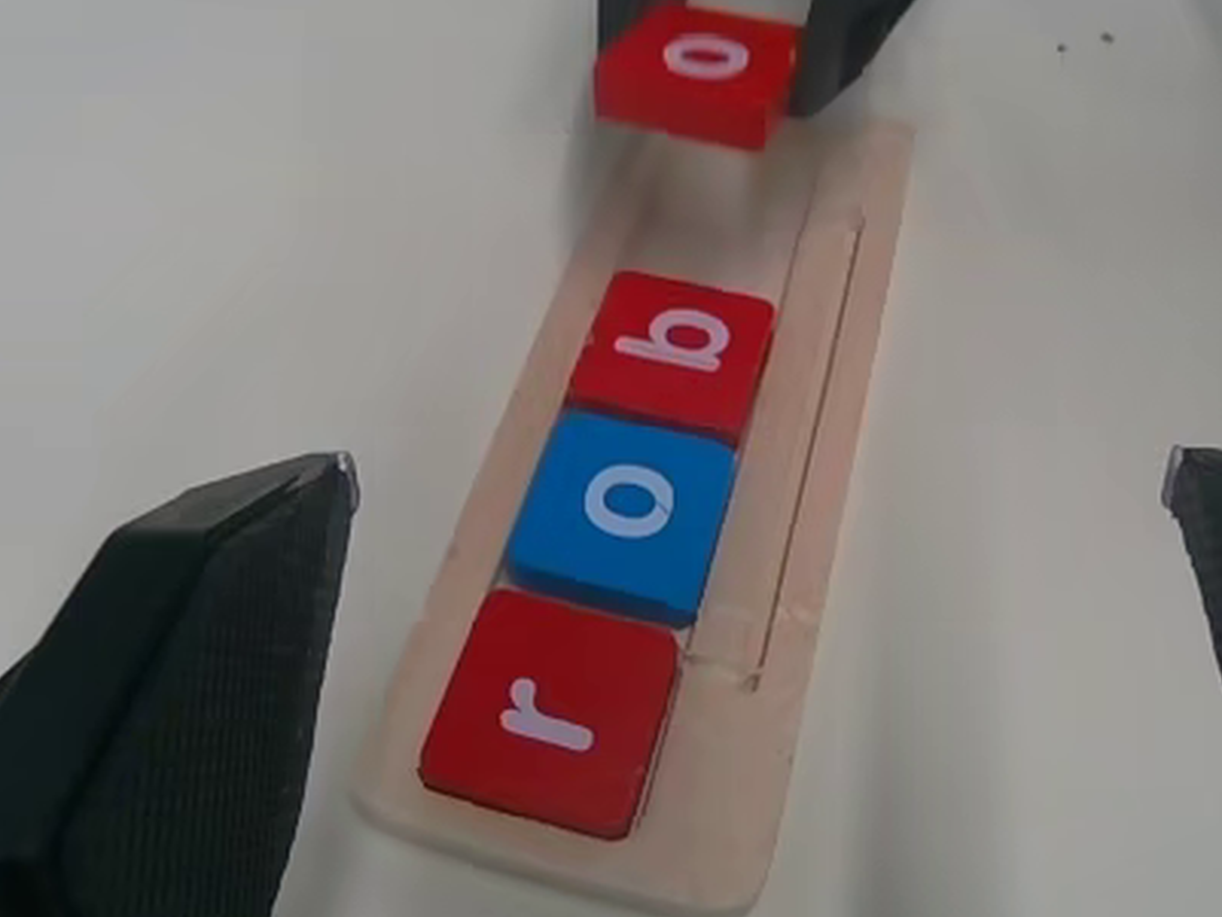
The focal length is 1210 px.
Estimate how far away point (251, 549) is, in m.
0.08
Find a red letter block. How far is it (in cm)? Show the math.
Pixel: (705, 74)
Opposite edges: (605, 52), (787, 91)
Size in the image = √((787 − 605)² + (91 − 52)²) = 186 px
True size ≈ 3.1 cm
Distance from the camera = focal length × true size / size in the image = 1210 × 3.1 / 186 = 20.2 cm
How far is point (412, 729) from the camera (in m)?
0.17
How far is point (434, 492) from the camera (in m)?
0.20
